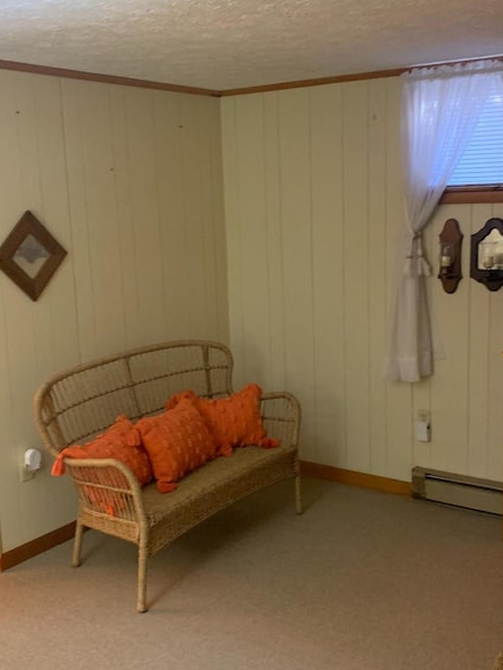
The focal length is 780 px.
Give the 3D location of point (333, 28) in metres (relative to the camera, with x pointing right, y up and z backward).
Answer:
(0.32, 1.19, -3.00)

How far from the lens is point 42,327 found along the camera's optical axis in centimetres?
378

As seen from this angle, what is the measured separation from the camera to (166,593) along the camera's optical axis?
343 cm

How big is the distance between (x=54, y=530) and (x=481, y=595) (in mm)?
2064

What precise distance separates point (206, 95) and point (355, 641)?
3142 mm

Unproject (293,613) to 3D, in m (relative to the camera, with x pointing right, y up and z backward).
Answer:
(0.17, -1.16, -3.24)

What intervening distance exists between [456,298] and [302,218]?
1032mm

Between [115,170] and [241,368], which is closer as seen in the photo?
[115,170]

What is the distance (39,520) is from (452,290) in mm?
2410

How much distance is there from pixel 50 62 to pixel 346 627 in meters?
2.78

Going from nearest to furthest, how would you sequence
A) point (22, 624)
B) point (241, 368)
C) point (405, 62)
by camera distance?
point (22, 624) → point (405, 62) → point (241, 368)

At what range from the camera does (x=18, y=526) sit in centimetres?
374

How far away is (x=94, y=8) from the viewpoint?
2575 millimetres

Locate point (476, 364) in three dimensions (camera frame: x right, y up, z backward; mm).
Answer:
(1194, -155, -4098)

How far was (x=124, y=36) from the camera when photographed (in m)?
3.03

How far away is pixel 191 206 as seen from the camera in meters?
4.59

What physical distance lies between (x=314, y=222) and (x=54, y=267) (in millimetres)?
1539

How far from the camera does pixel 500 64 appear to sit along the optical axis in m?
3.70

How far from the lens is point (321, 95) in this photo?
4339 mm

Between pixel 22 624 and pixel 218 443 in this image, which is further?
pixel 218 443

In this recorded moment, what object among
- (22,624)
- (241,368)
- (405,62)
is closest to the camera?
(22,624)

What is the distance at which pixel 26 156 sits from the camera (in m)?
3.63

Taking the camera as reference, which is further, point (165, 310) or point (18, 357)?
point (165, 310)
